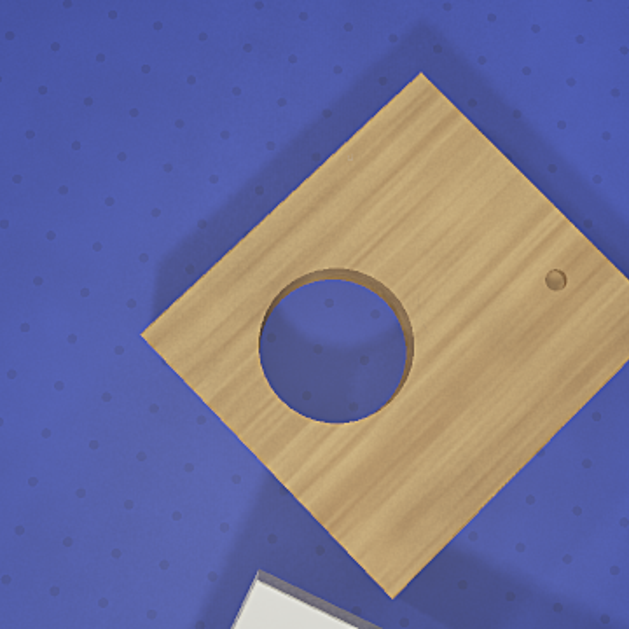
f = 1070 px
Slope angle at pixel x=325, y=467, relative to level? 0°.
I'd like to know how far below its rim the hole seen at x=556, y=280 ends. 3 mm.
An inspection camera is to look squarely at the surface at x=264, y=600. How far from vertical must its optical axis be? 0°.
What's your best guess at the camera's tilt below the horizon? 82°.
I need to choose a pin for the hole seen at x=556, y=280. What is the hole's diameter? 7 mm.
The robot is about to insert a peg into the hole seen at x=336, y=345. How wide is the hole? 46 mm.
